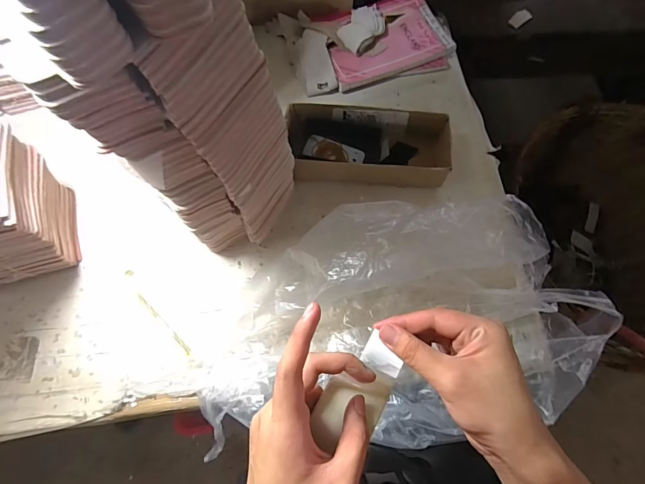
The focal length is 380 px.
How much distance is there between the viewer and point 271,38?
2.512ft

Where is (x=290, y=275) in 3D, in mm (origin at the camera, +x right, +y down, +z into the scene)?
(-43, 46, 524)

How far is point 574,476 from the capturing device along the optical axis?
0.245 meters

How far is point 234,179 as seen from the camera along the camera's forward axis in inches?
17.04

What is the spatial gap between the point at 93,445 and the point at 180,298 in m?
1.029

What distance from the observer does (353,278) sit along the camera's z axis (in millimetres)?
463

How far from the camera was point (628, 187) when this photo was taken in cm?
123.1

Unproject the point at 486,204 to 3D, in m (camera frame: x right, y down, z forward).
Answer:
(0.211, -0.047, 0.469)

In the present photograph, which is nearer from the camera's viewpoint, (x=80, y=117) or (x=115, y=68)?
(x=115, y=68)

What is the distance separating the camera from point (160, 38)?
272mm

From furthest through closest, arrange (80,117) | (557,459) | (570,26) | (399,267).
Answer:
(570,26)
(399,267)
(80,117)
(557,459)

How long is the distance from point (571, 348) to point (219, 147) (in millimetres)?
538

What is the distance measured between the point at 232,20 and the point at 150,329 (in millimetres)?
427

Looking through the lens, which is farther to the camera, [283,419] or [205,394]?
[205,394]

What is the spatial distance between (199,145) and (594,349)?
23.46 inches

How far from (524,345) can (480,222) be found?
21.8 centimetres

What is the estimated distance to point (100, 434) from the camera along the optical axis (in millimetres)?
1256

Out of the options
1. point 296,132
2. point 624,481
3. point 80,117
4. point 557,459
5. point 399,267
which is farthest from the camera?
point 624,481

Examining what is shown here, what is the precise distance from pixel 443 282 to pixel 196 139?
15.28 inches

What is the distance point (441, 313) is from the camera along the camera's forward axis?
288 mm

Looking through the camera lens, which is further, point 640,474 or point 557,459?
point 640,474

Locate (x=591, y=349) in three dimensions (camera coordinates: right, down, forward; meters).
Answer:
(0.394, 0.158, 0.528)

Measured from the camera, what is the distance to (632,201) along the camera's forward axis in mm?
1234
